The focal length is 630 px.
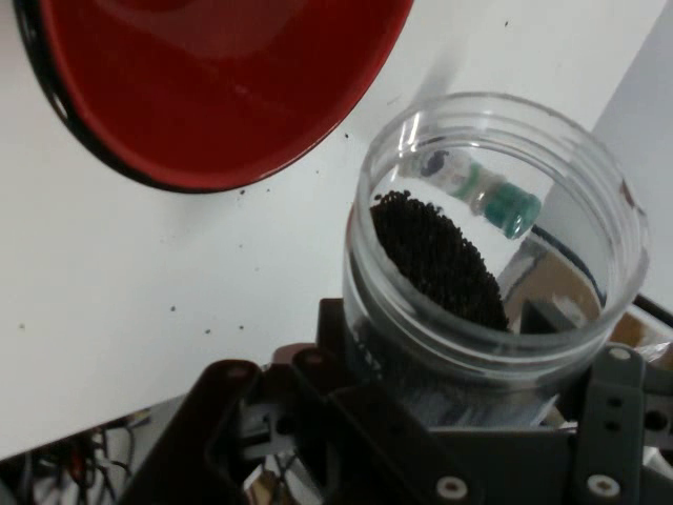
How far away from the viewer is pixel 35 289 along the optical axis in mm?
269

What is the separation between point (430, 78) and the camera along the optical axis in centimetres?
41.5

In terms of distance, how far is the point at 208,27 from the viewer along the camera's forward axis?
0.244 meters

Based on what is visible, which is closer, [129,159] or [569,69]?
[129,159]

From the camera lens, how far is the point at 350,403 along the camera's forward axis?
114 mm

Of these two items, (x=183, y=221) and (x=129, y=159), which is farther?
(x=183, y=221)

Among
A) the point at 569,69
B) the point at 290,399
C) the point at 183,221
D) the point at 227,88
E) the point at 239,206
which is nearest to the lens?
the point at 290,399

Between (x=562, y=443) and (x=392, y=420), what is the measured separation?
0.032 metres

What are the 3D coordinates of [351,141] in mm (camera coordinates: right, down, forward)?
(9, -67, 387)

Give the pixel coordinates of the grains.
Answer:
(436, 258)

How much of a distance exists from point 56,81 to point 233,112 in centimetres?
9.0

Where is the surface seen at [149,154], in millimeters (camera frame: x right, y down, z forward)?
(-57, -30, 196)

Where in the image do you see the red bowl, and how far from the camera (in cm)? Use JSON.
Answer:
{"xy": [211, 85], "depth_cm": 24.0}

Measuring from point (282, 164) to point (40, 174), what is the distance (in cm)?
9.0

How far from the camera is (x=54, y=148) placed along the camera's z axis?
239 mm

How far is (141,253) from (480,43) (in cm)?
27.5

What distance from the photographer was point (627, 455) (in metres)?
0.104

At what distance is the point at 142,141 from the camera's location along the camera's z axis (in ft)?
0.642

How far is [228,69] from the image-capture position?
0.246 meters
